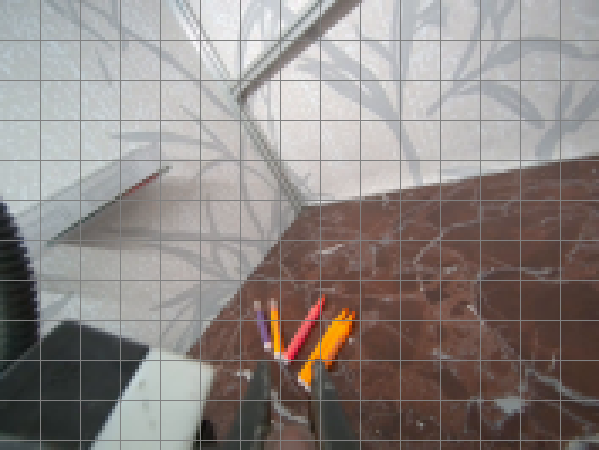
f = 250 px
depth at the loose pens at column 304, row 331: 406 mm.
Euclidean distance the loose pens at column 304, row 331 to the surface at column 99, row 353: 372 mm.
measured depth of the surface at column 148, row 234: 577 mm.
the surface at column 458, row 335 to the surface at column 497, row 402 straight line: 67 mm.
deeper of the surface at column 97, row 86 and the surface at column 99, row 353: The surface at column 97, row 86.
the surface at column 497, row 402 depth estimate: 235 mm.
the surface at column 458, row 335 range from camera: 294 mm.
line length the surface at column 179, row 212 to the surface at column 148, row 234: 87 mm.
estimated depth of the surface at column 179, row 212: 625 mm.
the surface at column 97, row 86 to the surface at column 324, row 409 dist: 720 mm.
